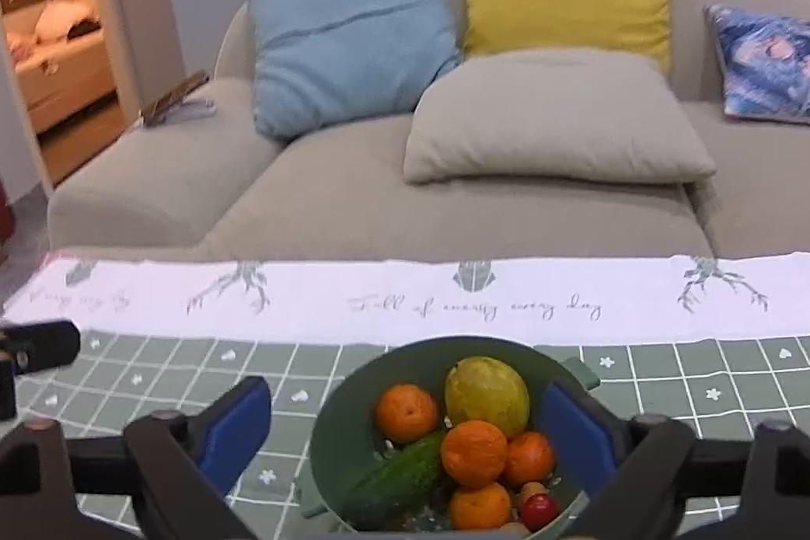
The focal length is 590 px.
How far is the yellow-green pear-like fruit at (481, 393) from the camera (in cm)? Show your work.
Physical size ≈ 6.4 cm
Edge pixels: (444, 385), (530, 404)
Apparent size = √((530 − 444)² + (404 − 385)²) = 88 px
Depth = focal length × physical size ÷ apparent size = 590 × 6.4 ÷ 88 = 42.9 cm
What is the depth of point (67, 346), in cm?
18.8
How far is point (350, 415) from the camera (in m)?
0.425
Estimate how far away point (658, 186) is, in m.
0.803
